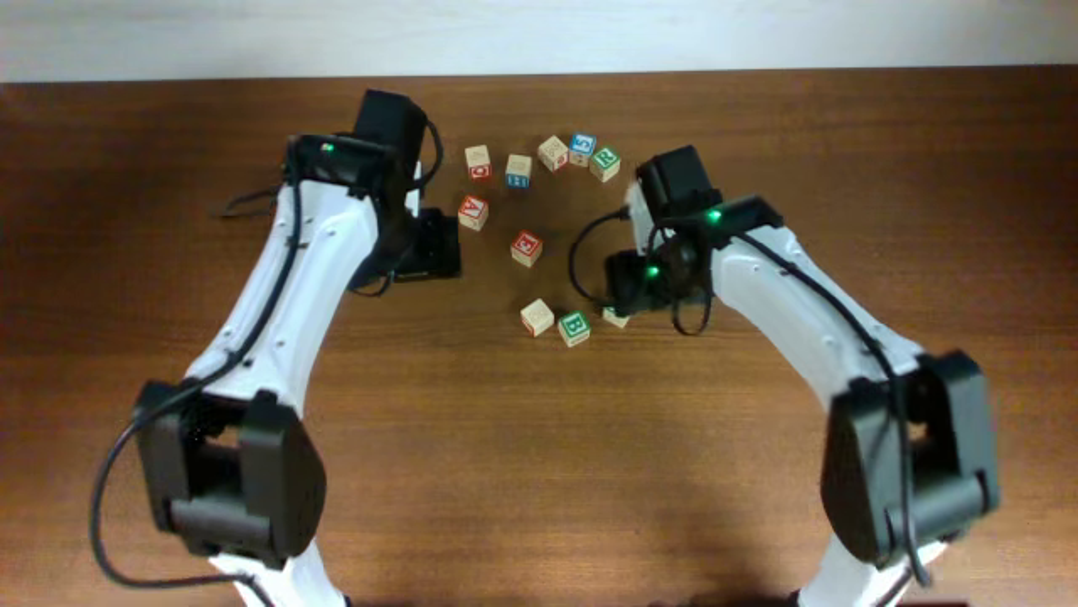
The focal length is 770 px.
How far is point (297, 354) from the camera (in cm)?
48.7
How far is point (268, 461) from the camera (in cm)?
43.9
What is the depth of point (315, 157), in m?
0.565
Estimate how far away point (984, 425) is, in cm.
47.4
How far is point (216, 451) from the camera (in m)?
0.505
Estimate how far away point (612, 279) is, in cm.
81.6
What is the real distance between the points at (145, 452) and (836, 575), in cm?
51.0
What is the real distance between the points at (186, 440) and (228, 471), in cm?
3.4
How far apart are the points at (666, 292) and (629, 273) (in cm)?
4.7
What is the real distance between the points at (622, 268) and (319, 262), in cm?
36.8
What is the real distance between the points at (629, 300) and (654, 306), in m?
0.028
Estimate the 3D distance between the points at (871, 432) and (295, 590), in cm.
41.9
